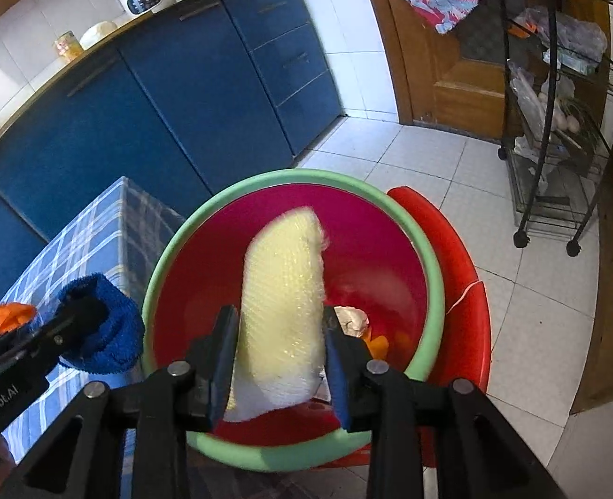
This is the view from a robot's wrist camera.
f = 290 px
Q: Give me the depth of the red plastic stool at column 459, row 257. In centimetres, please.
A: 21.4
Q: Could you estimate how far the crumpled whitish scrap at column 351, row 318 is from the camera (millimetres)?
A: 380
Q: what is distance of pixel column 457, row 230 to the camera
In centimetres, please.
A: 77.2
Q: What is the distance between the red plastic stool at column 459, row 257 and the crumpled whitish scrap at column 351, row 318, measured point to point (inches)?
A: 7.8
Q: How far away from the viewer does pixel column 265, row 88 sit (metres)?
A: 0.898
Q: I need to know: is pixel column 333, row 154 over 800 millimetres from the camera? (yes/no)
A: yes
